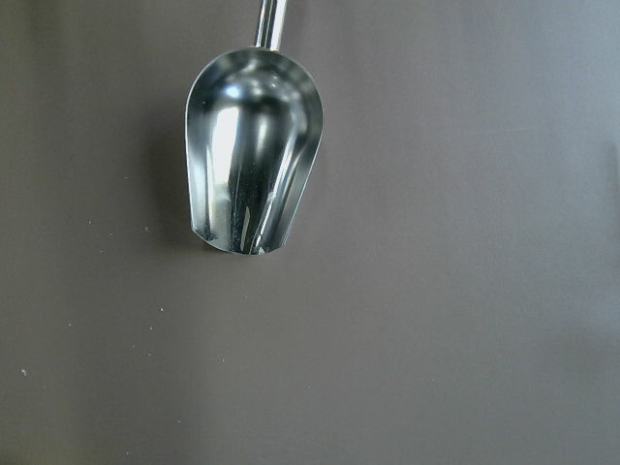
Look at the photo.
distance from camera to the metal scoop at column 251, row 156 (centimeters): 33.3
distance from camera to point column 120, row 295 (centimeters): 34.6
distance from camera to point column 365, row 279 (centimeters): 35.6
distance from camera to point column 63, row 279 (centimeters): 34.4
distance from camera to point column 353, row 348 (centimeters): 35.3
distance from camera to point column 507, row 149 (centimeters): 36.6
